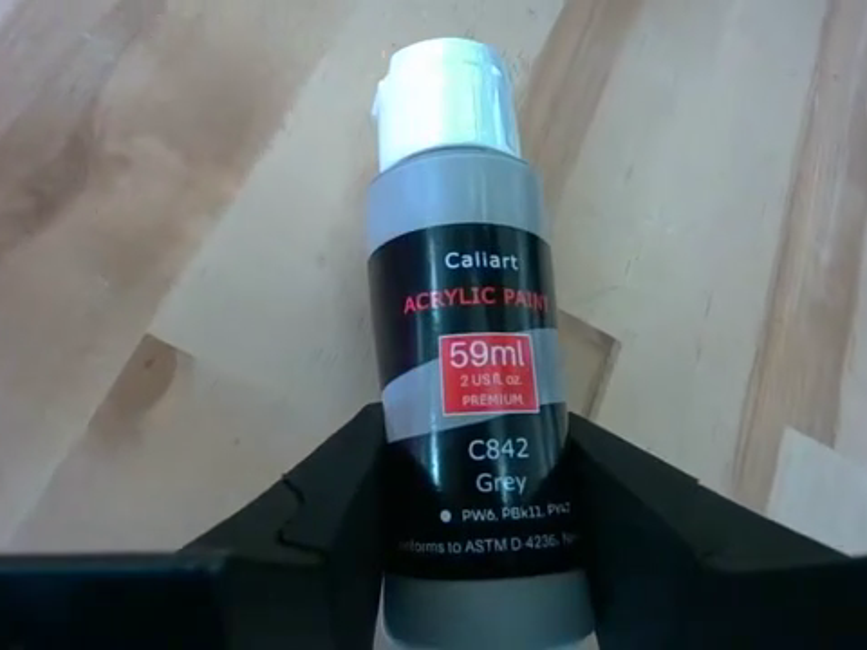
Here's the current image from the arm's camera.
(1) Suppose the picture is drawn on a screen starting at its top row. Which shows up first, the smaller white cap at x=443, y=102 or the grey paint bottle at x=483, y=575?
Solution: The smaller white cap
(2) If the picture were flipped upside down, would the grey paint bottle at x=483, y=575 be above the smaller white cap at x=443, y=102?
Solution: Yes
